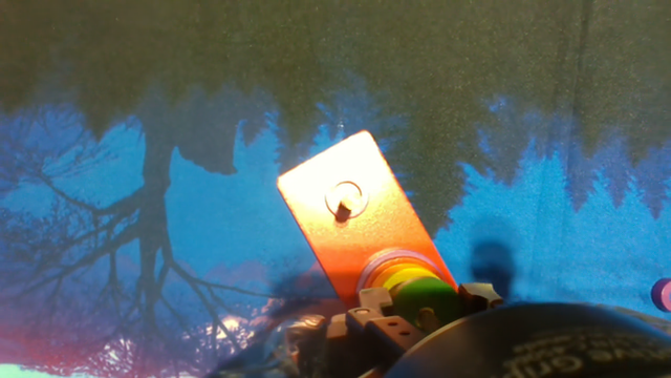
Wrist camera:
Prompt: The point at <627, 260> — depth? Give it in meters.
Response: Maybe 0.277 m.

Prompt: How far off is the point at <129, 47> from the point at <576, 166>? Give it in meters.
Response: Around 0.264 m.

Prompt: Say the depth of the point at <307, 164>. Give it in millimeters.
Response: Close to 259 mm.

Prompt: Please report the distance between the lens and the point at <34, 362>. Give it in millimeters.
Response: The depth is 258 mm.

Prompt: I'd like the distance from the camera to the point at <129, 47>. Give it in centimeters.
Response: Somewhere near 26.7 cm.

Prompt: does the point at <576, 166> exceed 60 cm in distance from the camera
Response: Nope

